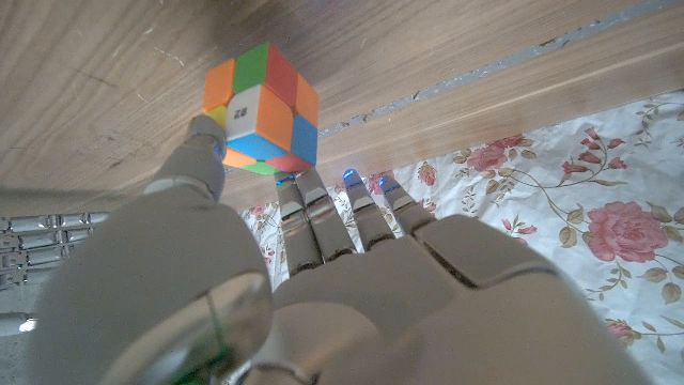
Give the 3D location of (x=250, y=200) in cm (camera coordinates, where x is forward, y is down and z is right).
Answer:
(59.9, 0.6, -21.6)

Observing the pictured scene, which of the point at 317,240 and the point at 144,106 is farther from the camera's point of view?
the point at 144,106

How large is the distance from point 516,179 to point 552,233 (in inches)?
3.67

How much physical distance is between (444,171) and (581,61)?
0.25 m

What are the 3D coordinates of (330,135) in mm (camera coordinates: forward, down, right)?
(313, -75, -8)

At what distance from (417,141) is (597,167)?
27.6cm

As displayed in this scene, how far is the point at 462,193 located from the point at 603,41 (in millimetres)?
263

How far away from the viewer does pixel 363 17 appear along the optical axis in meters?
0.15

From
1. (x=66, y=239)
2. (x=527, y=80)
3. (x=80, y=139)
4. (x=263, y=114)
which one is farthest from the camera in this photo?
(x=66, y=239)

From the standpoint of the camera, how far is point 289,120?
0.13 metres

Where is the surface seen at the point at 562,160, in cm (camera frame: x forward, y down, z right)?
(39.0, -5.6, 36.9)

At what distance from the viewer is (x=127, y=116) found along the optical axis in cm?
21.2

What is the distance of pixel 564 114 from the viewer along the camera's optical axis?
1.233ft

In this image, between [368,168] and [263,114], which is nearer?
[263,114]

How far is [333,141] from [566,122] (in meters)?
0.40

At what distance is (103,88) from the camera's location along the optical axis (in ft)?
0.58

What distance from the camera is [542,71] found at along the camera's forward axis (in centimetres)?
24.6

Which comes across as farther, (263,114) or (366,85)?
(366,85)

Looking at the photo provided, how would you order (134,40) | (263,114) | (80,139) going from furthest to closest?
(80,139), (134,40), (263,114)

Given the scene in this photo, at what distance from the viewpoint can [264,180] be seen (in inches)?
17.86

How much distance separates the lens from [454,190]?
18.00 inches

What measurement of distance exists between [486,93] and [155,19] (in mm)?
306

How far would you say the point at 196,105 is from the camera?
0.697 ft
